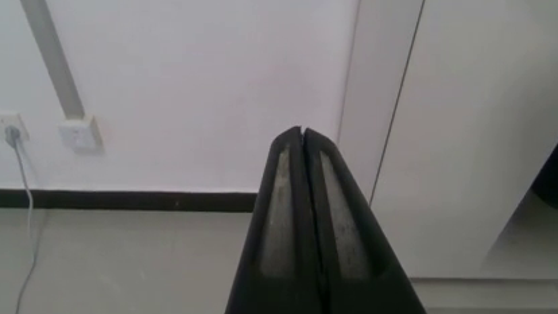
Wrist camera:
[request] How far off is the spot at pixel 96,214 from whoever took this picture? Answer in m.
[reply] The depth is 1.121 m.
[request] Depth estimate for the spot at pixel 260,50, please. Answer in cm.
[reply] Its depth is about 83.6 cm.
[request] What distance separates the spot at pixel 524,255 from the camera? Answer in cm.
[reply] About 94.2 cm.
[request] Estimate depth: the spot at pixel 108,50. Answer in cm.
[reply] It's roughly 82.9 cm from the lens.
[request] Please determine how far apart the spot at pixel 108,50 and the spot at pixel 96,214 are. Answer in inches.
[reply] Best guess: 18.8 in.
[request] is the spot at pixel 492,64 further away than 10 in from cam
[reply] yes
